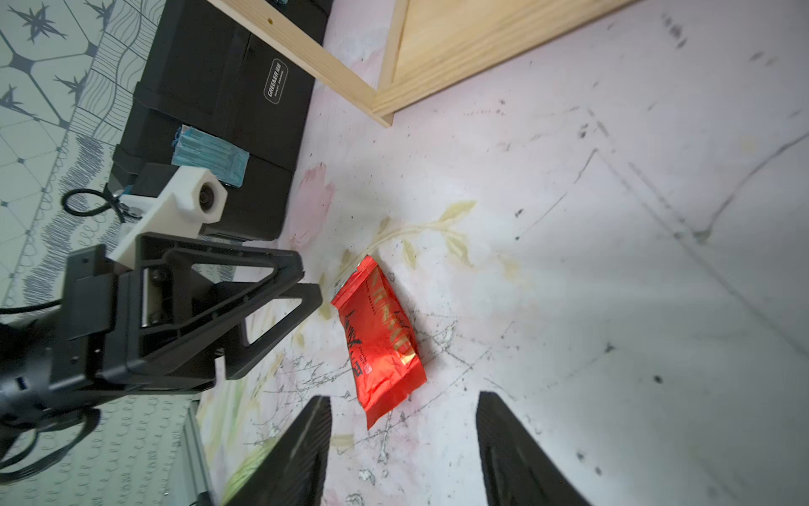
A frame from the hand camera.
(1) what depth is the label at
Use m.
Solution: 0.394
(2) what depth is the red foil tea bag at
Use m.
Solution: 0.186
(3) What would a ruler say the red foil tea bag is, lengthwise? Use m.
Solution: 0.103
